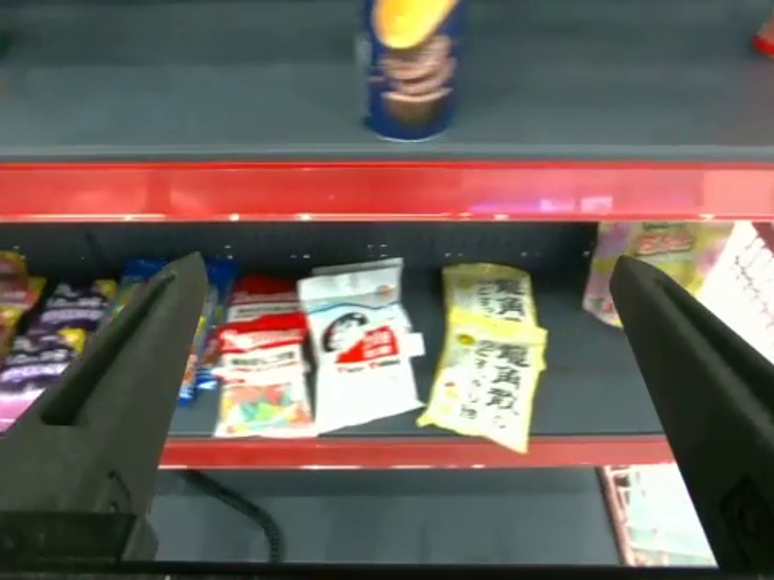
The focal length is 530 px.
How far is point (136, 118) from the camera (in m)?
0.387
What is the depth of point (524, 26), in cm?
51.8
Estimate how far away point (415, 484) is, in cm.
103.1
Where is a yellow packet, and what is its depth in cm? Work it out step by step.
Position in the image: (491, 361)
Endpoints: (439, 366), (534, 391)
Apparent span = √((534 − 439)² + (391 − 366)²) = 98 px
Actual span ≈ 12.5 cm
Distance = focal length × actual span ÷ apparent span = 530 × 12.5 ÷ 98 = 67.6 cm
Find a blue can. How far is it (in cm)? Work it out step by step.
Position in the image: (411, 26)
Endpoints: (366, 70), (455, 70)
Apparent span = 455 − 366 = 89 px
Actual span ≈ 5.6 cm
Distance = focal length × actual span ÷ apparent span = 530 × 5.6 ÷ 89 = 33.3 cm
